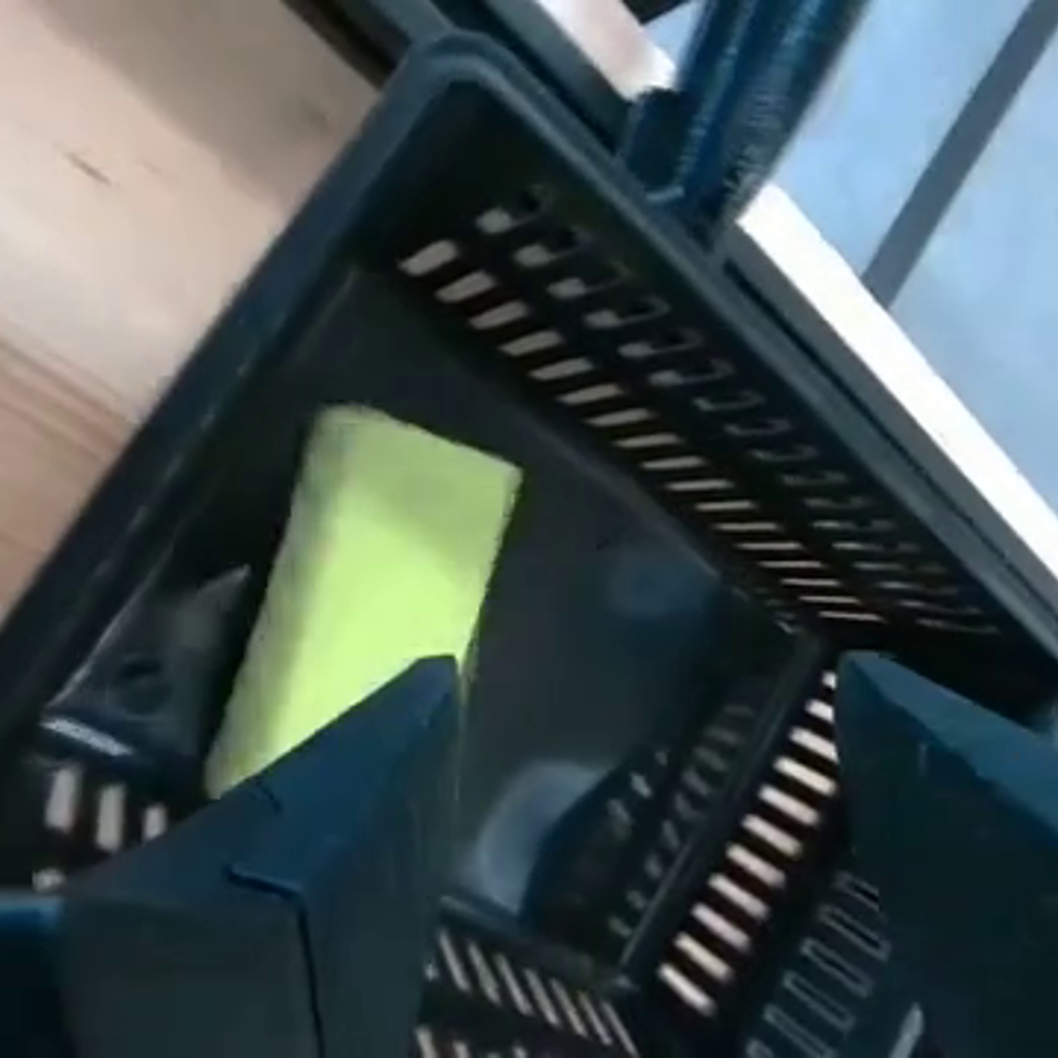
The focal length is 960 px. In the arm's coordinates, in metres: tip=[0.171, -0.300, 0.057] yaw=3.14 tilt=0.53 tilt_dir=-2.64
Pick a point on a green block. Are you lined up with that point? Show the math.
Green block: at (368, 592)
Going straight down, the gripper lands at: (492, 614)
Error right in the image ≈ -0.020 m
Error up in the image ≈ 0.005 m
Image right, in the arm's axes = (cos(yaw), sin(yaw)) = (cos(3.14), sin(3.14)) = (-1.000, 0.002)
Image up, in the arm's axes = (-sin(yaw), cos(yaw)) = (-0.002, -1.000)
Move = error right · image right + error up · image up = -0.020 · (-1.000, 0.002) + 0.005 · (-0.002, -1.000) = (0.020, -0.005) m
Goal = tip + move = (0.171, -0.300) + (0.020, -0.005) = (0.191, -0.305) m
Distance to move = √(0.020² + (-0.005)²) = 0.021 m
Lined up (within 0.02 m)? 0.021 ≥ 0.02, so no
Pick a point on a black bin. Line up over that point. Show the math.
Black bin: at (609, 386)
Going straight down, the gripper lands at: (492, 614)
Error right in the image ≈ 0.019 m
Error up in the image ≈ 0.036 m
Image right, in the arm's axes = (cos(yaw), sin(yaw)) = (cos(3.14), sin(3.14)) = (-1.000, 0.002)
Image up, in the arm's axes = (-sin(yaw), cos(yaw)) = (-0.002, -1.000)
Move = error right · image right + error up · image up = 0.019 · (-1.000, 0.002) + 0.036 · (-0.002, -1.000) = (-0.019, -0.036) m
Goal = tip + move = (0.171, -0.300) + (-0.019, -0.036) = (0.152, -0.336) m
Distance to move = √((-0.019)² + (-0.036)²) = 0.041 m
Lined up to begin with (within 0.02 m)? 0.041 ≥ 0.02, so no
